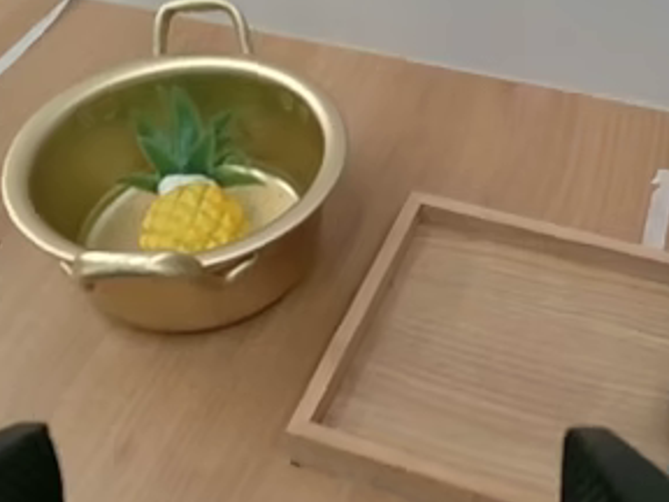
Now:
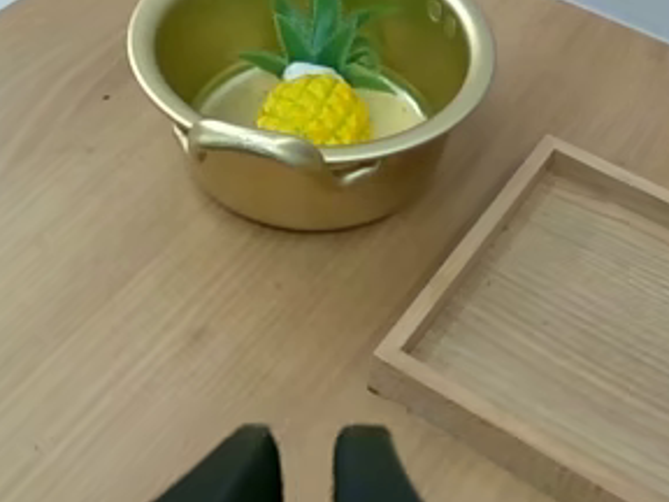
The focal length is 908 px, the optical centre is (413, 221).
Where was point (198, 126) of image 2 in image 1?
[79, 260]
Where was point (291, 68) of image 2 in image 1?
[163, 183]
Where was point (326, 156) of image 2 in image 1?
[204, 261]
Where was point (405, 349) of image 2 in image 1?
[315, 420]
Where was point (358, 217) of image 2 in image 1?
[256, 304]
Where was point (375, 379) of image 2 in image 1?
[295, 453]
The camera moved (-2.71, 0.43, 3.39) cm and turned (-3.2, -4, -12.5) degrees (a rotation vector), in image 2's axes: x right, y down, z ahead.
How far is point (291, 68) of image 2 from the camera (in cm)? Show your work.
In image 1: (163, 183)
Lens distortion: small
With the camera's turn undone = (163, 183) rotated by (3.2, 4, 12.5) degrees = (248, 88)
Parallax in x = 248 - 291 = -43 px
Pixels from centre = 248 - 413 = -165 px
Depth = (focal length * move right - pixels from centre * move ahead) / parallax = (908 * (-2.71) - (-165) * 3.39) / (-43) = (-2460.68 - (-559.35)) / (-43) = -1901.33 / (-43) = 44.2 cm
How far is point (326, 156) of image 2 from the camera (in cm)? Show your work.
In image 1: (204, 261)
Lens distortion: small
With the camera's turn undone = (204, 261) rotated by (3.2, 4, 12.5) degrees = (271, 172)
Parallax in x = 271 - 326 = -55 px
Pixels from centre = 271 - 413 = -142 px
Depth = (focal length * move right - pixels from centre * move ahead) / parallax = (908 * (-2.71) - (-142) * 3.39) / (-55) = (-2460.68 - (-481.38)) / (-55) = -1979.3 / (-55) = 36.0 cm
